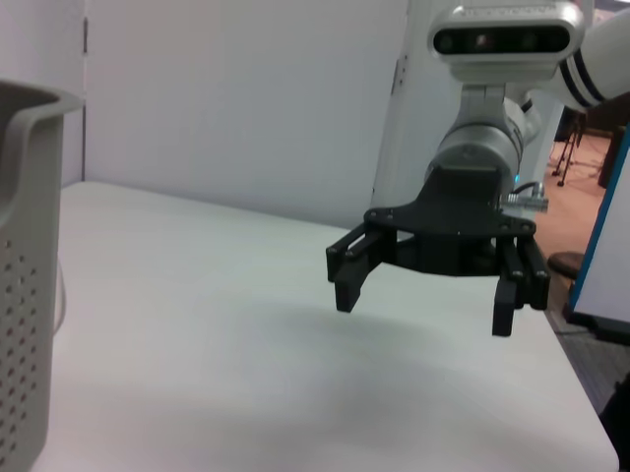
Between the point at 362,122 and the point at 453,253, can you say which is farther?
the point at 362,122

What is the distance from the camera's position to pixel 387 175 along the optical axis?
2.593 feet

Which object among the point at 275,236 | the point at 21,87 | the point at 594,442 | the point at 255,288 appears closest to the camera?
the point at 21,87

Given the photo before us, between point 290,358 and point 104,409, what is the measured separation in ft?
0.468

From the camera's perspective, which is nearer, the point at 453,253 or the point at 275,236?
the point at 453,253

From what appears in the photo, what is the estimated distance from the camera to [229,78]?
76.1 cm

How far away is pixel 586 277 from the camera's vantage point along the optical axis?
1758 mm

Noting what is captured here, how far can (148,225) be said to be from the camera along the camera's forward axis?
2.271ft

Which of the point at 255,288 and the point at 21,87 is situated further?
the point at 255,288

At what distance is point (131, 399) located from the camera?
0.392 metres

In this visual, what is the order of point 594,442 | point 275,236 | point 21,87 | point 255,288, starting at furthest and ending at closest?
point 275,236, point 255,288, point 594,442, point 21,87

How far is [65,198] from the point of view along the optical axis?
741 millimetres

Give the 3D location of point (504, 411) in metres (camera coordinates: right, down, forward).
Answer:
(0.143, 0.125, 0.440)

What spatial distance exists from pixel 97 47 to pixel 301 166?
297 millimetres

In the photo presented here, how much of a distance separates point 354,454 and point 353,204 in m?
0.470

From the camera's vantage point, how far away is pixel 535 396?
0.465 metres

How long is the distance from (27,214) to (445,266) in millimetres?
202

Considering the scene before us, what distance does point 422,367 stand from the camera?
1.578 ft

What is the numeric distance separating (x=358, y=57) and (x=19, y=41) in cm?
38.0

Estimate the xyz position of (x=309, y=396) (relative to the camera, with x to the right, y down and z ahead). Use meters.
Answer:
(0.001, 0.111, 0.422)

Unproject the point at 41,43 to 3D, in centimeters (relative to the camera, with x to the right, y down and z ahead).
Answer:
(-29.7, -21.9, 67.6)

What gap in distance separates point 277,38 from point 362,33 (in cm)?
10.5

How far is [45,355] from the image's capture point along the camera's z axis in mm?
304
